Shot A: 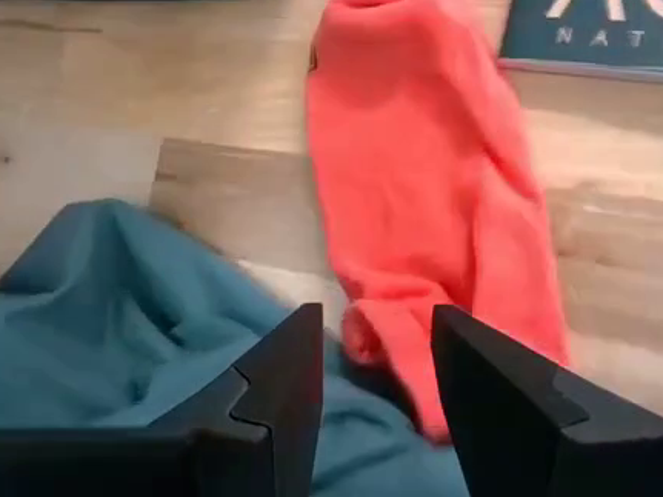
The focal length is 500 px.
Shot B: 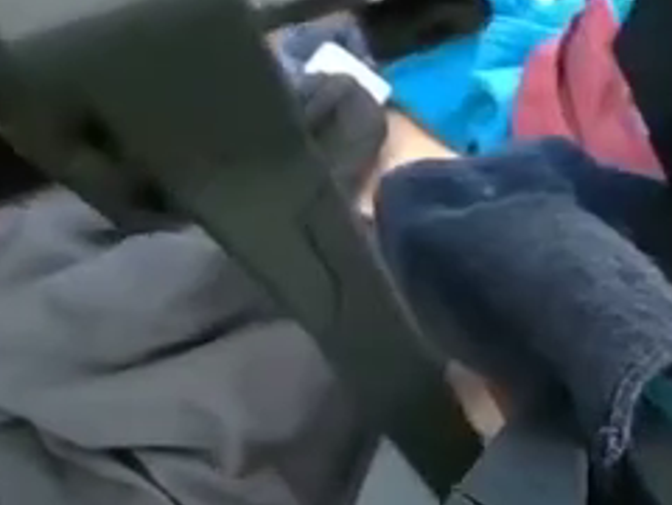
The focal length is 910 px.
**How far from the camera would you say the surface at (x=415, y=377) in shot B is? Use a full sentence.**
The surface at (x=415, y=377) in shot B sits 10.4 cm from the camera.

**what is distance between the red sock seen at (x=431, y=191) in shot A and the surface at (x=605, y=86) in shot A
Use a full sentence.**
From the red sock seen at (x=431, y=191) in shot A to the surface at (x=605, y=86) in shot A it is 6.2 cm.

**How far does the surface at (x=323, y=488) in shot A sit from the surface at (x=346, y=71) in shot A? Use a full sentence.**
The surface at (x=323, y=488) in shot A lies at a distance from the surface at (x=346, y=71) in shot A of about 13.4 cm.

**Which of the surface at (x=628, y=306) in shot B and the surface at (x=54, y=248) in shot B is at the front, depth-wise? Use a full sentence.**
Between the surface at (x=628, y=306) in shot B and the surface at (x=54, y=248) in shot B, the one more in the foreground is the surface at (x=628, y=306) in shot B.

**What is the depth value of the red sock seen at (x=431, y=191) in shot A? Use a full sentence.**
The estimated depth of the red sock seen at (x=431, y=191) in shot A from the camera is 16.1 cm.

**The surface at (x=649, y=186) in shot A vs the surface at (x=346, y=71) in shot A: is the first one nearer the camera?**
yes

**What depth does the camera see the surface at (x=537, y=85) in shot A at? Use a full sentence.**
Seen from the camera, the surface at (x=537, y=85) in shot A lies at a depth of 15.9 cm.

